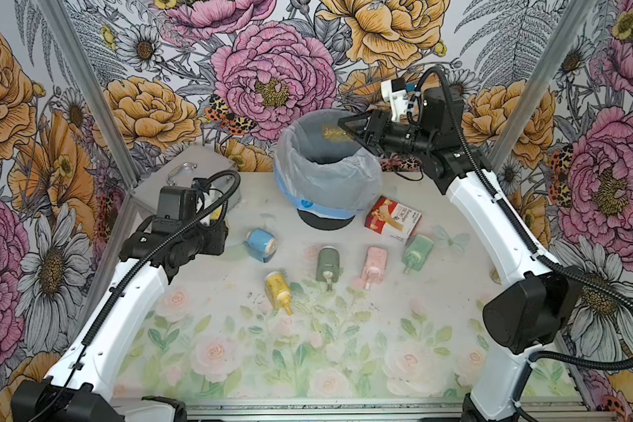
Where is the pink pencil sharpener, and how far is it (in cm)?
(373, 272), 93.8 cm
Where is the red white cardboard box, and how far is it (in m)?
(393, 220), 1.071 m
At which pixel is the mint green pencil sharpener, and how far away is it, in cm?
(416, 254), 96.1 cm
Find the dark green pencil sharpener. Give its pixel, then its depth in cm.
(329, 270), 93.7 cm
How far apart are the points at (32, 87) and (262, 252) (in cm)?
63.6
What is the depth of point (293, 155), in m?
0.917
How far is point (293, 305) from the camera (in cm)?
94.2
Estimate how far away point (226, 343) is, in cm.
88.5
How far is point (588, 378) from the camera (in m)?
0.861
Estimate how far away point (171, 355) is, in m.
0.867
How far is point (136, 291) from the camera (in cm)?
49.4
